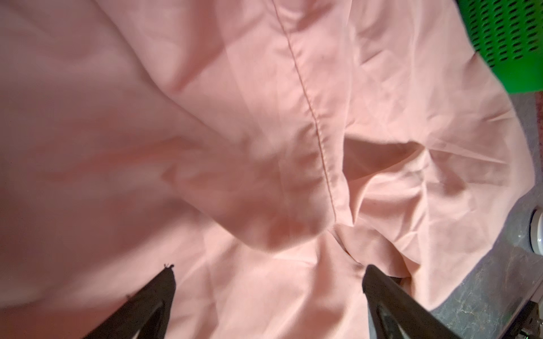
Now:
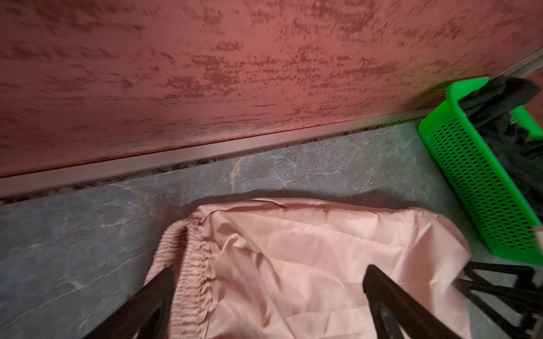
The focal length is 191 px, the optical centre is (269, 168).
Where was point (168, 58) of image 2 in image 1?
out of view
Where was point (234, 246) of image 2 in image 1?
out of view
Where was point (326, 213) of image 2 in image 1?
out of view
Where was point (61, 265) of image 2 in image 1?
out of view
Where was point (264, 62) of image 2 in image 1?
out of view
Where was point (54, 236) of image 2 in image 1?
out of view
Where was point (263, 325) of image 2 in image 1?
out of view
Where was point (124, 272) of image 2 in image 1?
out of view
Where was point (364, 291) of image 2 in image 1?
on the gripper
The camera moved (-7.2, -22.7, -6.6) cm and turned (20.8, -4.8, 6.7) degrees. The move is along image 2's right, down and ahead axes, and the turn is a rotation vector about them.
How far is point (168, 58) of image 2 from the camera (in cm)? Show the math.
Match in image 1: out of view, so can't triangulate
Depth ≈ 15.5 cm
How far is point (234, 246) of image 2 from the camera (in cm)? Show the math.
Match in image 1: out of view, so can't triangulate
Depth ≈ 23.8 cm
